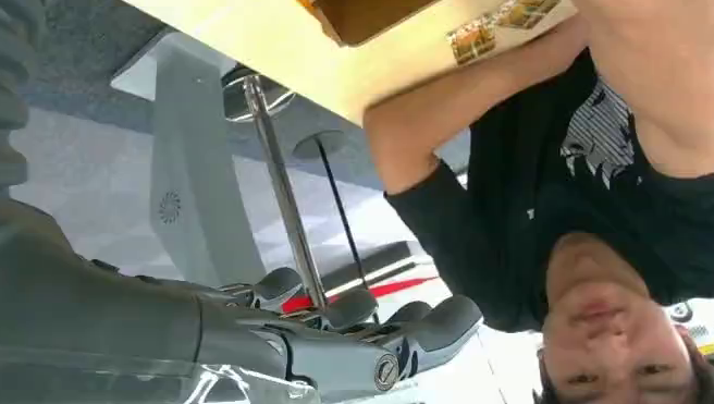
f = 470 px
Determine the distance from pixel (72, 57) to pixel (175, 242).
A) 1.2m B) 0.3m C) 0.2m D) 0.6m
Answer:
D
Say the depth of pixel (285, 33).
A) 0.2m B) 1.0m C) 0.4m D) 0.1m
Answer:
C
Pixel (175, 242) is how far from the camera?
A) 1.3m B) 2.7m C) 3.9m D) 1.9m
Answer:
A
Pixel (72, 57) or pixel (45, 144), which one's closer?
A) pixel (72, 57) B) pixel (45, 144)
Answer:
A
How far does the camera sit from pixel (94, 138)?
A) 1.7m B) 3.5m
Answer:
A
depth of pixel (357, 65)
A) 1.0m B) 0.5m
Answer:
B
